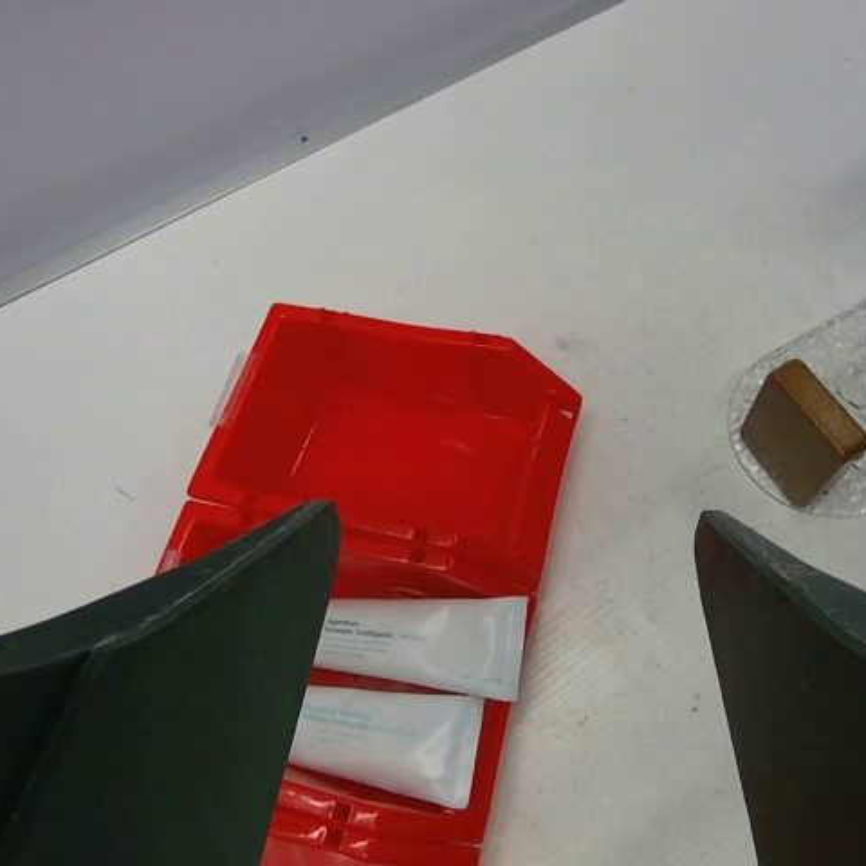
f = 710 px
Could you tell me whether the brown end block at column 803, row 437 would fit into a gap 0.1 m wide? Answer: Yes.
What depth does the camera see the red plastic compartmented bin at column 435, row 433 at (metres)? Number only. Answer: 0.442
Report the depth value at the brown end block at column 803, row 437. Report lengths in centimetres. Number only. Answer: 36.4
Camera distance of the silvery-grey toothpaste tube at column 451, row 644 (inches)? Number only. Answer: 13.5
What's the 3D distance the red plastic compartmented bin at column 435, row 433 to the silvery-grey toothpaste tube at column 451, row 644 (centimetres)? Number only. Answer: 14.5
